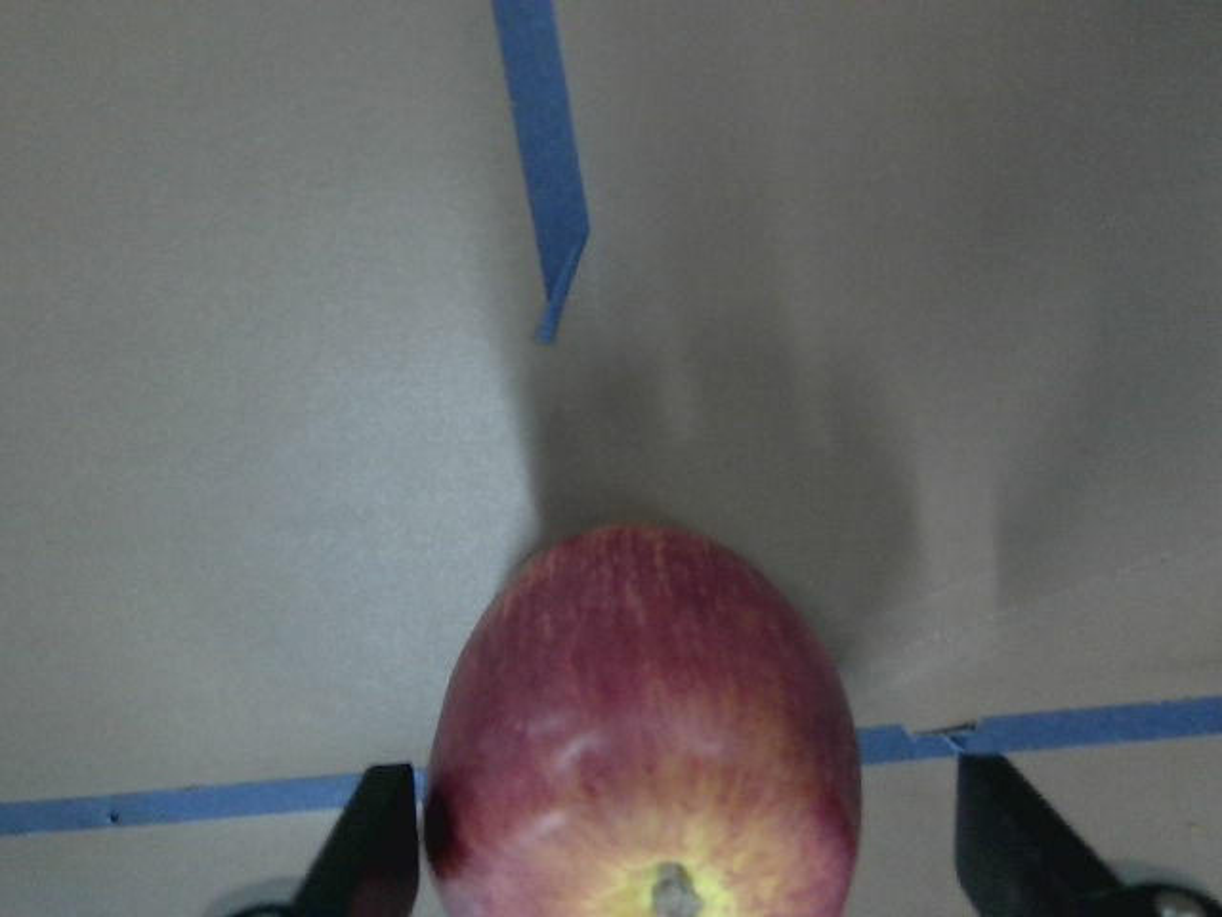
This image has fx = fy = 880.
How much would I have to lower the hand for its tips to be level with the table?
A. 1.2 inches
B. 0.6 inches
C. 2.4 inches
A. 1.2 inches
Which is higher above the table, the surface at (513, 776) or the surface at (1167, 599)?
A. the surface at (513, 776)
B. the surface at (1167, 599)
A. the surface at (513, 776)
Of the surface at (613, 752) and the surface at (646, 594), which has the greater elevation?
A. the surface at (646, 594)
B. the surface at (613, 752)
B. the surface at (613, 752)
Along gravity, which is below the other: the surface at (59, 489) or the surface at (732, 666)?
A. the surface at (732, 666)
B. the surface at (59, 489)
B. the surface at (59, 489)
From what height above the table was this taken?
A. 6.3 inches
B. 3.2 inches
A. 6.3 inches
